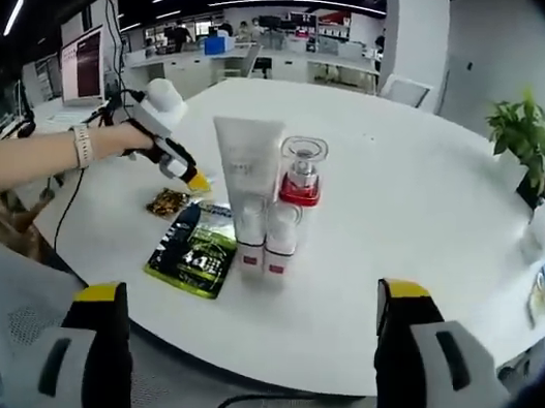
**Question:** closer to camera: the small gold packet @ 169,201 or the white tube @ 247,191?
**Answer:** white tube

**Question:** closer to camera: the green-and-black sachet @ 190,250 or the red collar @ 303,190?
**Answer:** red collar

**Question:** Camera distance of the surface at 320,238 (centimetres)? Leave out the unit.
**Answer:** 31.3

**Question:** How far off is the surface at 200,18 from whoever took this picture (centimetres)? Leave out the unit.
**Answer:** 348.3

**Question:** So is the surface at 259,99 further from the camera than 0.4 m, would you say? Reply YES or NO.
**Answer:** YES

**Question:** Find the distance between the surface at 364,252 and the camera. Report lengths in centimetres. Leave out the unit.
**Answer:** 29.4

